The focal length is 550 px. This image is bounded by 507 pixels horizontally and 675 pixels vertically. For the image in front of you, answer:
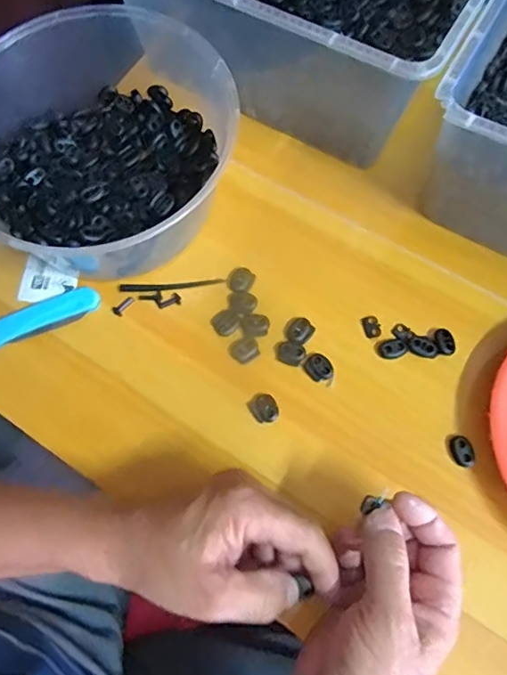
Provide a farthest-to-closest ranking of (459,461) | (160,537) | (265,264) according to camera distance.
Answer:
(265,264), (459,461), (160,537)

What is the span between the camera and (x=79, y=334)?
1.467 feet

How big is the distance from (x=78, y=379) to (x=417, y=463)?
27.1 cm

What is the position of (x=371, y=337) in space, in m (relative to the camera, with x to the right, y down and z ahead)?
(0.093, -0.001, 0.443)

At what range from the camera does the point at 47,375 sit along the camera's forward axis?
1.444ft

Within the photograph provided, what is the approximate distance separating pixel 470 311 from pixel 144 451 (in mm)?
280

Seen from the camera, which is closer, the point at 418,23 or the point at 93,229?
the point at 93,229

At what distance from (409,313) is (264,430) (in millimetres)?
151

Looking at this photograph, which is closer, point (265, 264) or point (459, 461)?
point (459, 461)

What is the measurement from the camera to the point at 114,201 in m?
0.450

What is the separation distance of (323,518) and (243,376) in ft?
0.391

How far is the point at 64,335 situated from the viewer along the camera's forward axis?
1.461 ft

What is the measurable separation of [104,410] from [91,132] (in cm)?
25.7

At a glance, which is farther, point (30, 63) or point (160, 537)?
point (30, 63)

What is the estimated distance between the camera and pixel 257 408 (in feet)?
1.390

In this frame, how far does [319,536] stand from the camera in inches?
12.68

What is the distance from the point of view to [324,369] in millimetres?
433

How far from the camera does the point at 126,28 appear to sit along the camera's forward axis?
46.9 cm

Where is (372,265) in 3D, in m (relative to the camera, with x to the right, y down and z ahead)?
(0.098, -0.061, 0.463)

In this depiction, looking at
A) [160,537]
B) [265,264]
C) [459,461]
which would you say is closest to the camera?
[160,537]

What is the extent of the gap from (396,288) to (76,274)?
0.895 ft

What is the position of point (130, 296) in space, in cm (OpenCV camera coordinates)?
(-10.5, -3.5, 45.4)

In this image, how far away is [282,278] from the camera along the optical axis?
0.456 metres
